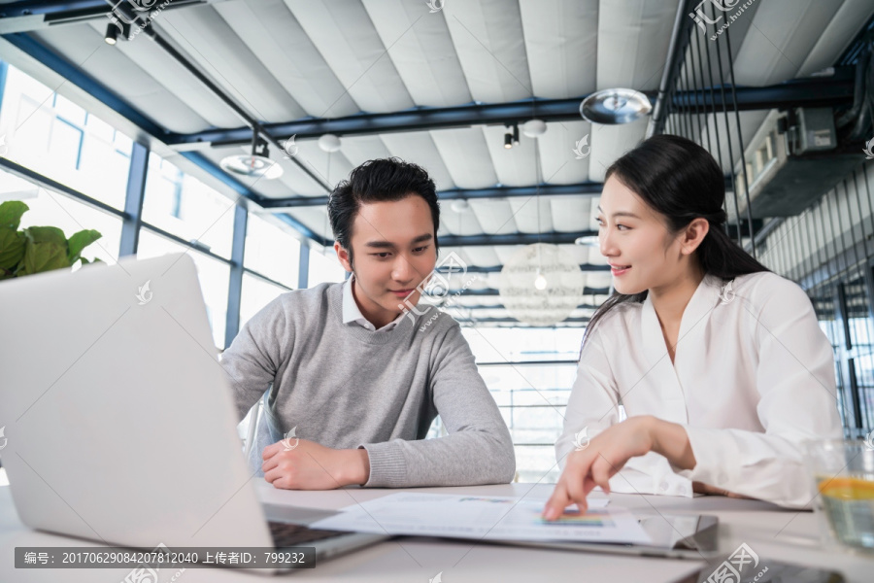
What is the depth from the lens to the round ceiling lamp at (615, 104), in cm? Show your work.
Edges: (579, 108), (652, 108)
Real span across the line of sight ~ 35.3 cm
Span in the image = 652 - 579 = 73 px
Focal length ~ 570 px
Depth = focal length * real span / span in the image = 570 * 35.3 / 73 = 275.6 cm
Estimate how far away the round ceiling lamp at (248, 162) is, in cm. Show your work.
Edges: (219, 165), (280, 166)
Real span across the line of sight ~ 37.8 cm
Span in the image = sqrt((280 - 219)**2 + (166 - 165)**2) = 61 px
Depth = focal length * real span / span in the image = 570 * 37.8 / 61 = 353.2 cm
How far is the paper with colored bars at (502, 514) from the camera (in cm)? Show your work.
Edges: (313, 523), (651, 542)
Real span across the line of sight ~ 32.0 cm
Span in the image = sqrt((651 - 313)**2 + (542 - 523)**2) = 339 px
Depth = focal length * real span / span in the image = 570 * 32.0 / 339 = 53.8 cm
